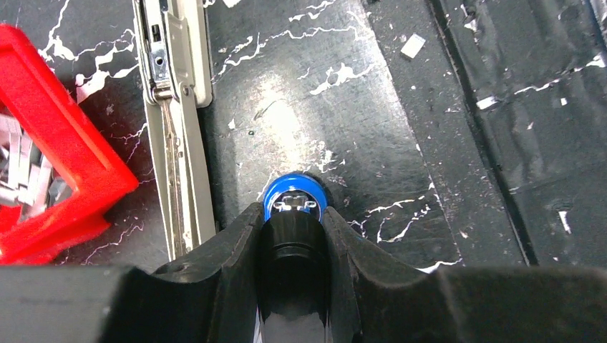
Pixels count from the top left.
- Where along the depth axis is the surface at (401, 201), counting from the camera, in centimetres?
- 17.8 centimetres
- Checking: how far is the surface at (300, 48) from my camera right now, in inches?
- 7.1 inches
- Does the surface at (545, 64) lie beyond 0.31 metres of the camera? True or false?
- False
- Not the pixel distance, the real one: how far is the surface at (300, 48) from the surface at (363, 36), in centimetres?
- 3.6 centimetres
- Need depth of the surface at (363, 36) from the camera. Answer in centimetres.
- 17.3 centimetres
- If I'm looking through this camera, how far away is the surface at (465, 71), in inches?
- 6.7 inches
